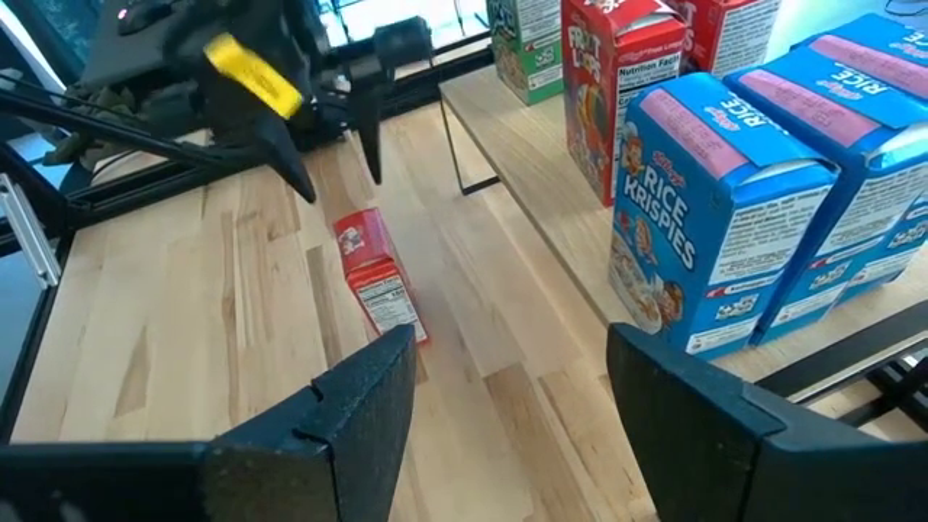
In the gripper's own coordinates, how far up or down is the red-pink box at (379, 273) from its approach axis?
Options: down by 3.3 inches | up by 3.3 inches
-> down by 3.3 inches
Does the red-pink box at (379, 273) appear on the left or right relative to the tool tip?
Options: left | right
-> left
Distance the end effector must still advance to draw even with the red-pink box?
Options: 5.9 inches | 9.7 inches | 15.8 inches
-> 9.7 inches
